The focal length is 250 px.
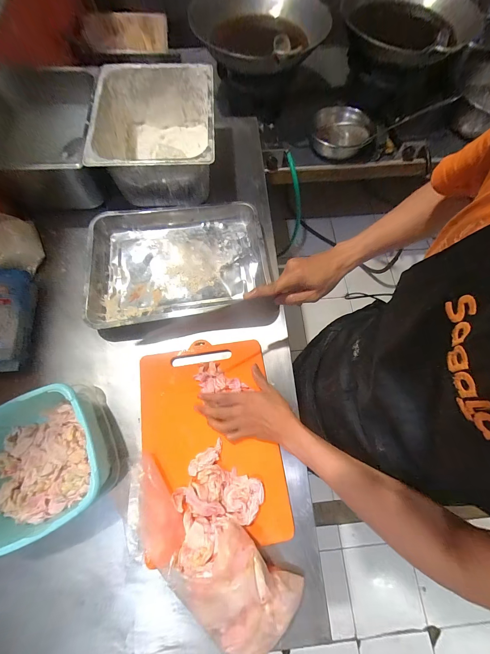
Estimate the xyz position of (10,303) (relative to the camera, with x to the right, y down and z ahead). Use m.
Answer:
(-0.469, -0.046, 0.508)

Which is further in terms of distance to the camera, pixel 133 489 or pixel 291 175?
pixel 291 175

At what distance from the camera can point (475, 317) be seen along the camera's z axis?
209mm

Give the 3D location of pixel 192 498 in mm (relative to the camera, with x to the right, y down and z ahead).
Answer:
(-90, 292, 433)

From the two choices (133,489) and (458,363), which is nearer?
(458,363)

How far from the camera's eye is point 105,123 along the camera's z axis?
23.33 inches

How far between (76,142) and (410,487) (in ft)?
3.128

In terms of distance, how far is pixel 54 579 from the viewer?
0.410m

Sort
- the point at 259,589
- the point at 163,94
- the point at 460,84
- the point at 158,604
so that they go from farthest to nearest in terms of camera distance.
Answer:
the point at 460,84, the point at 163,94, the point at 158,604, the point at 259,589

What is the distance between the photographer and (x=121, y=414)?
1.637 feet

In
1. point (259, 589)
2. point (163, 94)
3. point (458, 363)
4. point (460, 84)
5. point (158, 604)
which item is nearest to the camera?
point (458, 363)

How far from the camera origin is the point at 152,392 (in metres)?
0.507

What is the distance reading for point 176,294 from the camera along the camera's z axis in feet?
1.895

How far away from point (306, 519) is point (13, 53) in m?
1.630

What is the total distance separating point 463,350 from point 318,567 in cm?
44.6

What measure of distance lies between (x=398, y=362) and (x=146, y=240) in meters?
0.584

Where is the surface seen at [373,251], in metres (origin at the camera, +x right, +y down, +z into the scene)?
(0.208, -0.122, 0.413)

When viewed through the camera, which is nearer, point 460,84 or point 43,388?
point 43,388

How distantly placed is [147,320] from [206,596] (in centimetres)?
43.8

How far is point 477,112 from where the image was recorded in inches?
41.25

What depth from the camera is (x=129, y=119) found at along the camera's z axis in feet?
2.280

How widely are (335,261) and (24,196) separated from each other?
69.6cm

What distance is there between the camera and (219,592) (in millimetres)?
357
